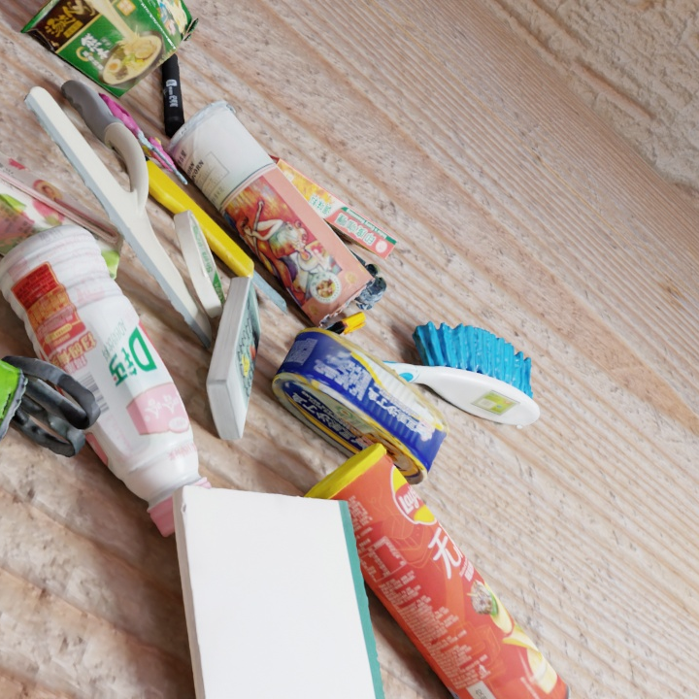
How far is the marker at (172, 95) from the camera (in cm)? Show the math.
Opposite edges: (168, 58), (175, 133)
Physical size across the view ≈ 7.5 cm
Apparent size = √((175 − 168)² + (133 − 58)²) = 75 px
Focal length ≈ 890 px
Depth = focal length × physical size / apparent size = 890 × 7.5 / 75 = 89.0 cm
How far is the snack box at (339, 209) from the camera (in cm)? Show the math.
Opposite edges: (270, 156), (394, 247)
Physical size across the view ≈ 15.5 cm
Apparent size = √((394 − 270)² + (247 − 156)²) = 154 px
Depth = focal length × physical size / apparent size = 890 × 15.5 / 154 = 89.6 cm
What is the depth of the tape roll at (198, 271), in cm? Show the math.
Opposite edges: (182, 211), (219, 316)
Physical size across the view ≈ 8.7 cm
Apparent size = √((219 − 182)² + (316 − 211)²) = 111 px
Depth = focal length × physical size / apparent size = 890 × 8.7 / 111 = 69.8 cm
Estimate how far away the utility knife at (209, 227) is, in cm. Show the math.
Opposite edges: (148, 175), (285, 302)
Physical size across the view ≈ 16.1 cm
Apparent size = √((285 − 148)² + (302 − 175)²) = 187 px
Depth = focal length × physical size / apparent size = 890 × 16.1 / 187 = 76.6 cm
